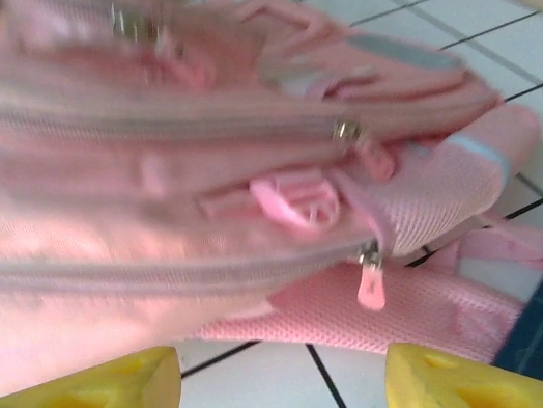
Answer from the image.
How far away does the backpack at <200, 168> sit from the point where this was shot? 16.7 cm
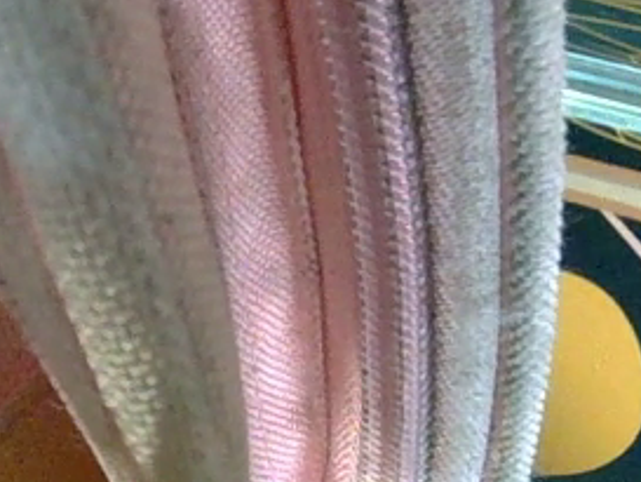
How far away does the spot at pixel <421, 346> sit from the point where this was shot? 10.0 cm
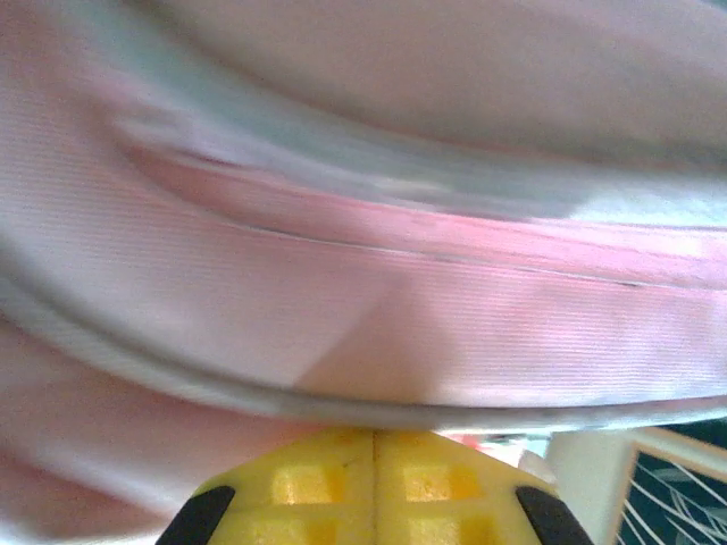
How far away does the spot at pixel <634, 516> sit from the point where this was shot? 65.4 cm
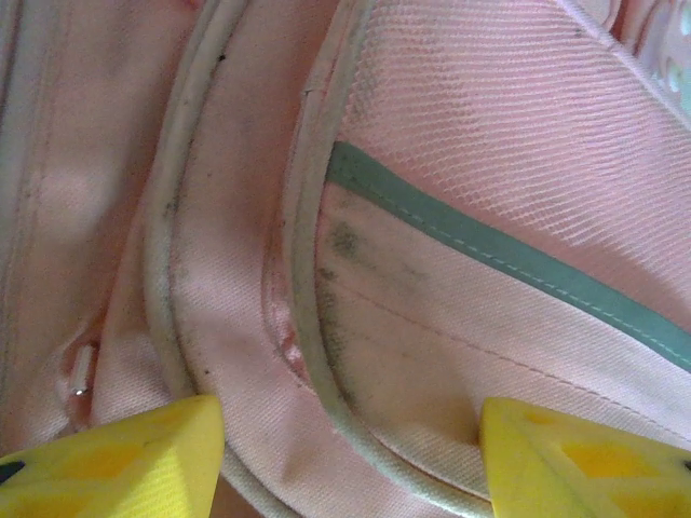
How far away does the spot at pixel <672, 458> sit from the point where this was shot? 6.4 cm
